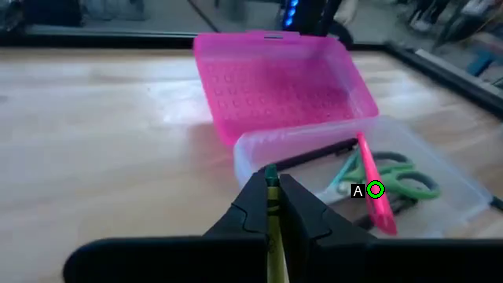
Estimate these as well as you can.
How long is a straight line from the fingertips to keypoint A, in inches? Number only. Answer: 5.7
